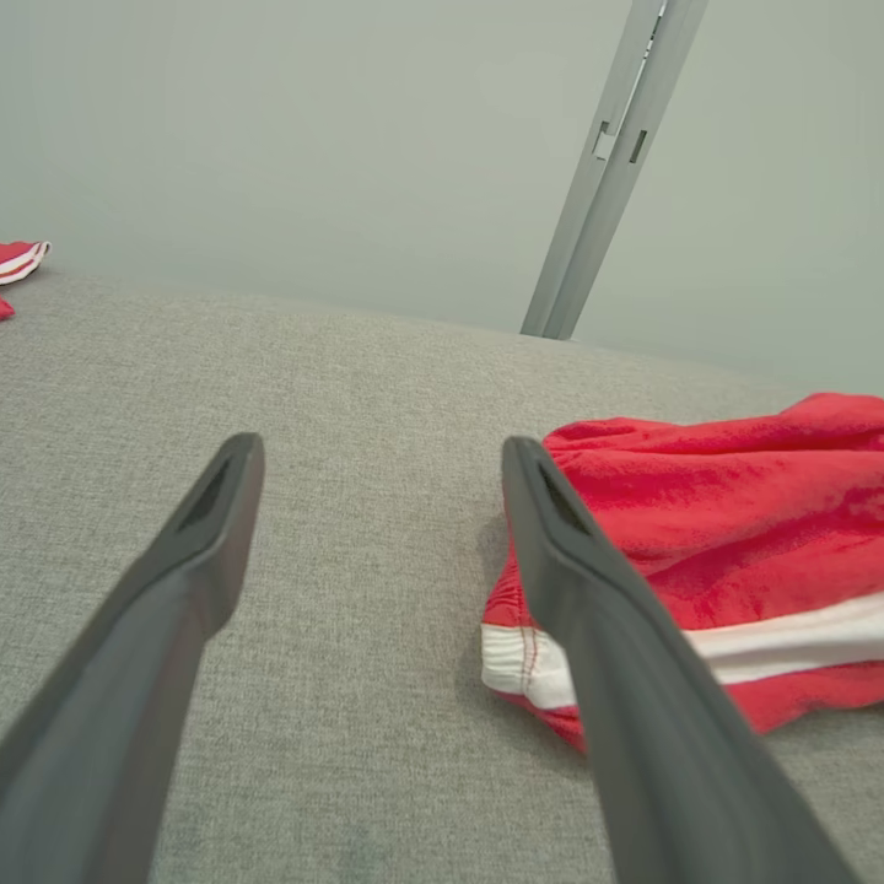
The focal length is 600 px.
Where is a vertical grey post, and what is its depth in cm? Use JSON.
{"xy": [643, 75], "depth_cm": 62.3}
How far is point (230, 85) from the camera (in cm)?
61.7
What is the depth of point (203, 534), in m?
0.081
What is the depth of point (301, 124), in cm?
63.8
